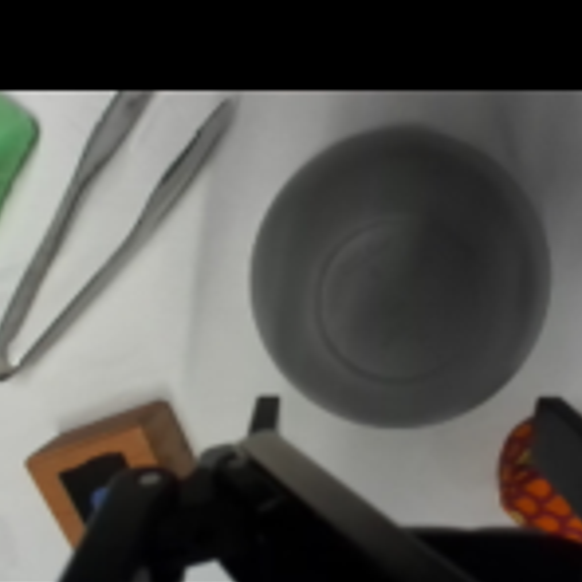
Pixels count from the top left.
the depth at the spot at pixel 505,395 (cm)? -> approximately 28.0 centimeters
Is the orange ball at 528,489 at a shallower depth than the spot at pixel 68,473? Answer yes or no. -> yes
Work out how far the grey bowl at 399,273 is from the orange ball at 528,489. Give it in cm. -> approximately 14.5 centimeters
